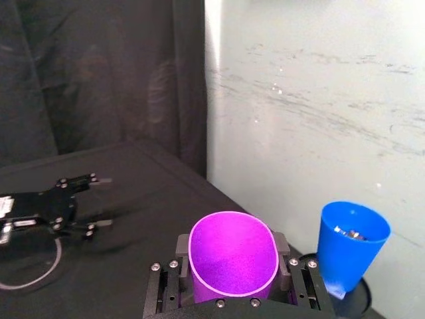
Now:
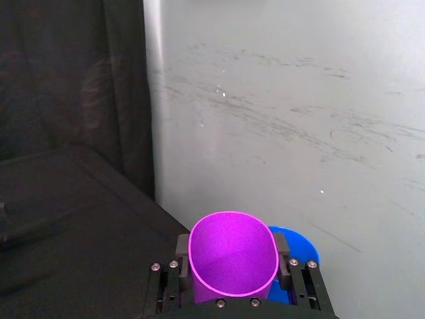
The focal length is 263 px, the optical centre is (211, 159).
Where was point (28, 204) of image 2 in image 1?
[112, 185]
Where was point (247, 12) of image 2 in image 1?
[307, 14]
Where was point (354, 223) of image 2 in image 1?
[413, 217]
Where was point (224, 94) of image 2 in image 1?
[280, 92]
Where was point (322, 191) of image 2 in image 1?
[379, 185]
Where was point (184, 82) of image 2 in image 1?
[240, 81]
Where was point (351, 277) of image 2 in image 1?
[408, 271]
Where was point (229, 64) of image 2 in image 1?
[286, 63]
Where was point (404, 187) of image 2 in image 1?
out of view
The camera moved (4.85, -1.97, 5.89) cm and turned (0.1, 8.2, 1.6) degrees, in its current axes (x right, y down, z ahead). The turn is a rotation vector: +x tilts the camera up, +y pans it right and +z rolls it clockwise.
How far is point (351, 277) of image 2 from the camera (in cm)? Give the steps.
Same point in image 1: (408, 271)
Lens distortion: small
With the camera's turn undone = (408, 271) rotated by (-0.1, -8.2, -1.6) degrees = (357, 257)
Disparity in y = 257 - 277 = -20 px
Pixels from centre = 257 - 159 = 98 px
Depth = (focal length * move down - pixels from centre * move ahead) / disparity = (263 * (-1.97) - 98 * 5.89) / (-20) = (-518.11 - 577.22) / (-20) = -1095.33 / (-20) = 54.8 cm
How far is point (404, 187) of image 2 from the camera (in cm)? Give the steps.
Same point in image 1: out of view, so can't triangulate
Depth ~ 43.8 cm
